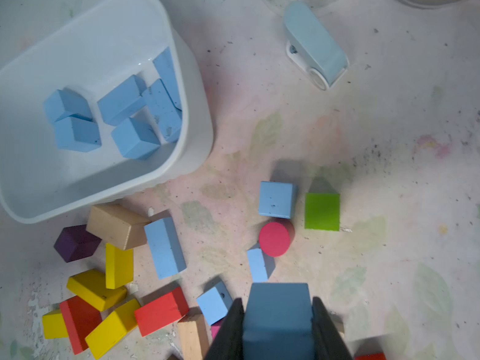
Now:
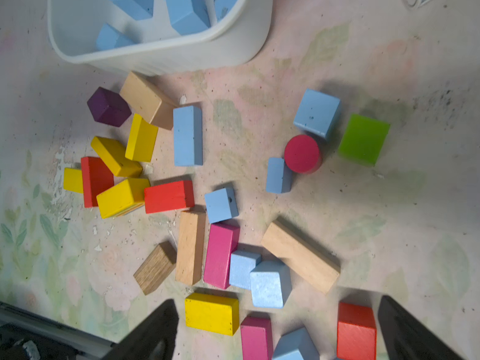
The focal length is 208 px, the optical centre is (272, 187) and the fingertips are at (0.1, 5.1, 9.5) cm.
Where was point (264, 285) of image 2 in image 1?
out of view
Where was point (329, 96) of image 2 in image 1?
[282, 184]
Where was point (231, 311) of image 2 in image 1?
out of view
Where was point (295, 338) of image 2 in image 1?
out of view
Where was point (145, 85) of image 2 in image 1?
[110, 215]
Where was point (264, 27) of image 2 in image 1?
[209, 134]
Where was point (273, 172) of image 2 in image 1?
[253, 259]
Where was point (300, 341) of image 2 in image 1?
out of view
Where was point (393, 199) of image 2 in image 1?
[365, 246]
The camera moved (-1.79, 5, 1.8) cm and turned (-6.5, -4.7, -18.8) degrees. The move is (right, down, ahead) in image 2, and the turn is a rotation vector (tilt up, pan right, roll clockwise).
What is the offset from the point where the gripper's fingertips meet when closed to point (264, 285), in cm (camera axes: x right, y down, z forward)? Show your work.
Match in image 1: out of view, so can't triangulate
Depth by eye ≈ 18.8 cm
Right of the camera ≈ -0.8 cm
Down from the camera ≈ 8.3 cm
Offset = (right, down, depth) - fingertips = (-0.8, 8.3, 18.8) - (0.1, 5.1, 9.5) = (-0.9, 3.2, 9.3) cm
Is that point where the fingertips would close? no
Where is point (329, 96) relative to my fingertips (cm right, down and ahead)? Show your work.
Match in image 1: (282, 184)
Lens distortion: small, but non-square pixels can throw off triangulation
Depth by eye ≈ 16.8 cm
Right of the camera ≈ 4.6 cm
Down from the camera ≈ -6.8 cm
Offset = (right, down, depth) - fingertips = (4.6, -6.8, 16.8) - (0.1, 5.1, 9.5) = (4.5, -11.9, 7.3) cm
Is that point where the fingertips would close? no
